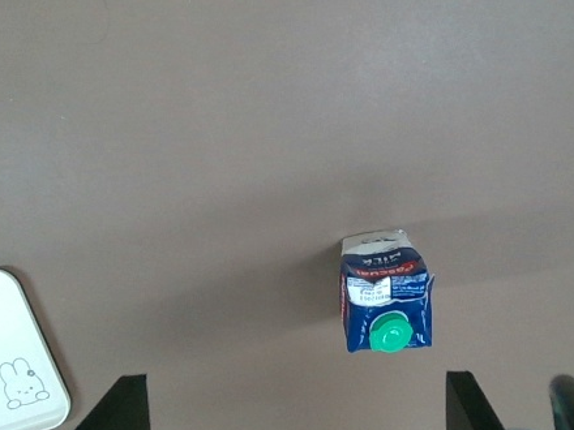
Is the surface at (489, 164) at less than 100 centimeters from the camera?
yes
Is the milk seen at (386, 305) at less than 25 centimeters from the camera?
no
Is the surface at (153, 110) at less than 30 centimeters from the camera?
no
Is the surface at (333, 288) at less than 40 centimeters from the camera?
no
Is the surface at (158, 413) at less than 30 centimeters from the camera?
no
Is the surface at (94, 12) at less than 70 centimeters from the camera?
yes
